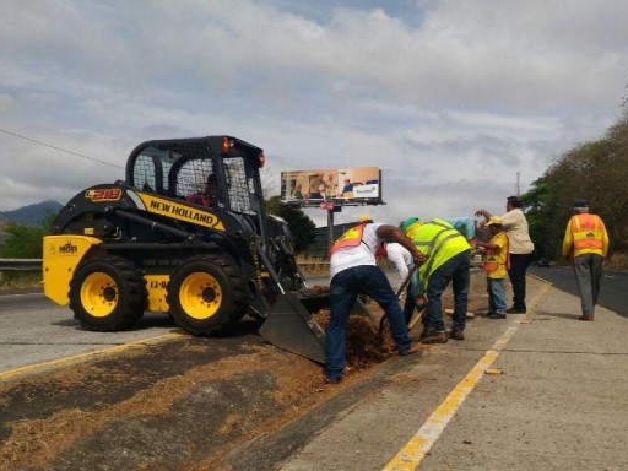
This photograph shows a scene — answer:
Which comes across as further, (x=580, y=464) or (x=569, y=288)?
(x=569, y=288)

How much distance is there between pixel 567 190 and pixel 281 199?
90.7 ft

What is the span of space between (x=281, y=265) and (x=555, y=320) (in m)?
4.31

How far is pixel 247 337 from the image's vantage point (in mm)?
8017

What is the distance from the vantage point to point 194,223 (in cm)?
843

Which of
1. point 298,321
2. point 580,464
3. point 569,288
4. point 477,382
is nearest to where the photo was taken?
point 580,464

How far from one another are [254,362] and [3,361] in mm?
2492

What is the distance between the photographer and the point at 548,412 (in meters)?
4.70

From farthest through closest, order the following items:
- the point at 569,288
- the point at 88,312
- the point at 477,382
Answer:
1. the point at 569,288
2. the point at 88,312
3. the point at 477,382

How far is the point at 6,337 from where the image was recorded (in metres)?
8.62

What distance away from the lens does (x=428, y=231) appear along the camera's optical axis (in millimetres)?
8187

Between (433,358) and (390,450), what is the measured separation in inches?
121

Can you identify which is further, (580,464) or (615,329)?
(615,329)

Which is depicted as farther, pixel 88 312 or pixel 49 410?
pixel 88 312

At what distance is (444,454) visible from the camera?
3.80 m

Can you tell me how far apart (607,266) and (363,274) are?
191ft

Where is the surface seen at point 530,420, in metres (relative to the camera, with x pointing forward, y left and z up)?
(4.52, -1.48, -1.26)

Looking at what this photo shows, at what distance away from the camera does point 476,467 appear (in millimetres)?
3601

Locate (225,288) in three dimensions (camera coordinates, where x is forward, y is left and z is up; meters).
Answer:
(7.69, 1.02, -0.61)

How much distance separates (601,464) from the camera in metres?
3.64

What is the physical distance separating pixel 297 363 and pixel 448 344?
205cm

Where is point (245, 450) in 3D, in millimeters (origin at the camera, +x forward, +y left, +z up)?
(4289, 434, -1374)

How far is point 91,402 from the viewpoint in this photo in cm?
479
